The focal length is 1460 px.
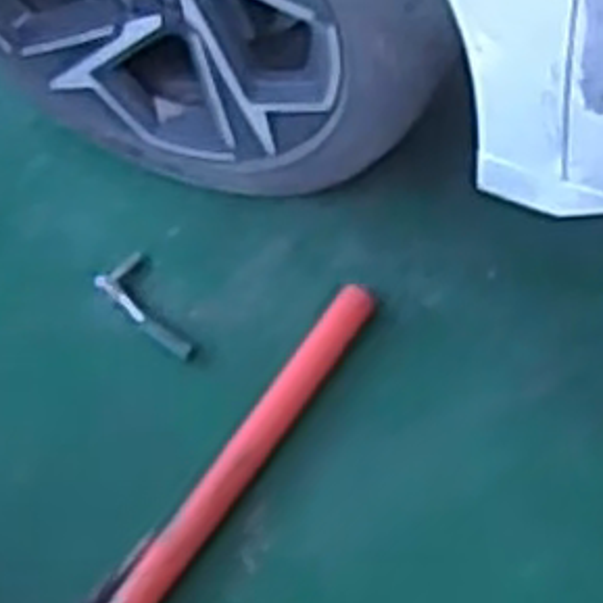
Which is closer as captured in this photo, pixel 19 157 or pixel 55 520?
pixel 55 520

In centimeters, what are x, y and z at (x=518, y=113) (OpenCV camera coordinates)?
(20.8, -18.0, 140.3)

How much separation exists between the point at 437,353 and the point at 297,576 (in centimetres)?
30.3

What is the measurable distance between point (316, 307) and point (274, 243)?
0.327ft

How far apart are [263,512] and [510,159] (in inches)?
17.74

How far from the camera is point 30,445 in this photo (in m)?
1.584

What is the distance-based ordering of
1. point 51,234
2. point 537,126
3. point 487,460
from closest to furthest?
point 537,126 < point 487,460 < point 51,234

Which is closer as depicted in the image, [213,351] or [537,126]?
[537,126]

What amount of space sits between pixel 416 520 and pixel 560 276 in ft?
1.157

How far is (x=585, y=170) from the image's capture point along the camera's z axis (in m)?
1.440

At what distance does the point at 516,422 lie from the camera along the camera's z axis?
1.600 metres

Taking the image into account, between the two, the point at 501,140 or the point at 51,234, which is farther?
the point at 51,234

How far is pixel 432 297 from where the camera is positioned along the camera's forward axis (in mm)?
1675

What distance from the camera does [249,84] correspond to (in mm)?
1592

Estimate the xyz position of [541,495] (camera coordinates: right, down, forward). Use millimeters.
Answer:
(255, 206, 1556)

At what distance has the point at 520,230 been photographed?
1720 millimetres

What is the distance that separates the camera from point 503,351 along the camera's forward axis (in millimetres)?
1639

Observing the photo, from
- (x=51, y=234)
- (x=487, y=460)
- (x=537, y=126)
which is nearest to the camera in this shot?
(x=537, y=126)

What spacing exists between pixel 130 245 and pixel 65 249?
77mm

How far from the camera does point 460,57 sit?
4.624 ft

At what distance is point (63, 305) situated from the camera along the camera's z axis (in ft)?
5.533

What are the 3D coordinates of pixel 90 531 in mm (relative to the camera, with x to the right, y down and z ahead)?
(-218, 238, 1517)

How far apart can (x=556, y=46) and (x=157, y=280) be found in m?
0.598
